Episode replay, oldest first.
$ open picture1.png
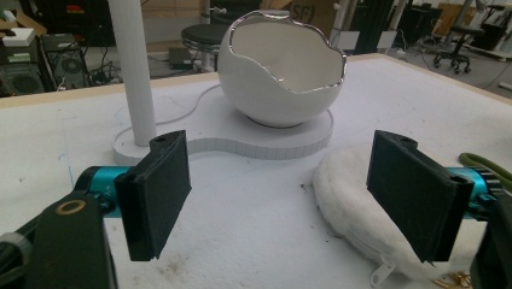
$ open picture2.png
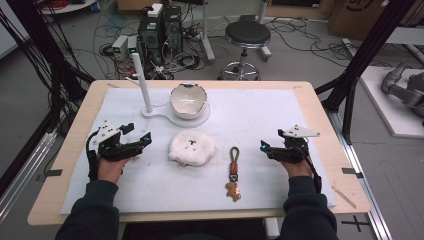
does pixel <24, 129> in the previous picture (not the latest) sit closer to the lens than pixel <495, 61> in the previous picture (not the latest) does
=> yep
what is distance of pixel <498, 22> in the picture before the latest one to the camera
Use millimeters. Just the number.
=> 3578
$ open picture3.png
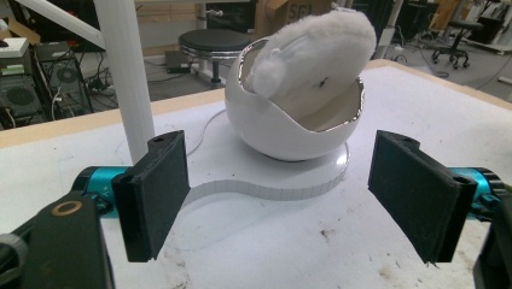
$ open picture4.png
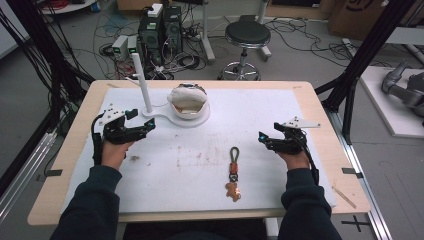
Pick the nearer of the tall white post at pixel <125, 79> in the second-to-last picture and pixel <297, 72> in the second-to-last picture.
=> tall white post at pixel <125, 79> in the second-to-last picture
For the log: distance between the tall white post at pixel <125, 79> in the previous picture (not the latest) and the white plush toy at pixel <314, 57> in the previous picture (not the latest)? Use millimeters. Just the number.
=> 128
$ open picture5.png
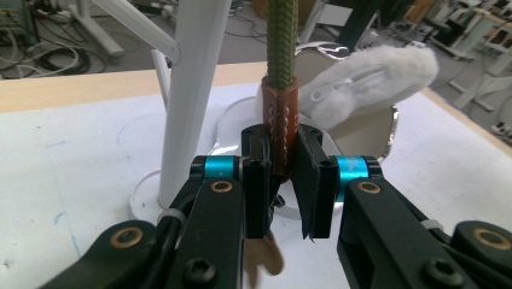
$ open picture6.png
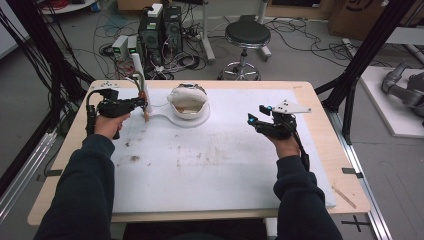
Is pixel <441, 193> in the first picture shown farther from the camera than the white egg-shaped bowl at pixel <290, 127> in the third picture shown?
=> nope
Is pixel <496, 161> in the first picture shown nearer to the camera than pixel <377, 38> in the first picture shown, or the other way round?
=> pixel <496, 161> in the first picture shown
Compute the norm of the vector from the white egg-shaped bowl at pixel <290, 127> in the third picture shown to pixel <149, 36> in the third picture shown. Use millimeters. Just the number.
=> 1689
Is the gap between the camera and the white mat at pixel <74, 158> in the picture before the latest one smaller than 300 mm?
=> yep
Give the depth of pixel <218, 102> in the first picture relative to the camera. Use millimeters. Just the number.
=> 327
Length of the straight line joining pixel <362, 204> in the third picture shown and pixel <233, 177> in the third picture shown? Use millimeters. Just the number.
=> 126
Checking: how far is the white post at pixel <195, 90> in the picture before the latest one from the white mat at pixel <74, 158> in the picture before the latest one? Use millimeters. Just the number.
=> 152
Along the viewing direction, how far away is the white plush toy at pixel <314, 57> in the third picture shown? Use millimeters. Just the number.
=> 191
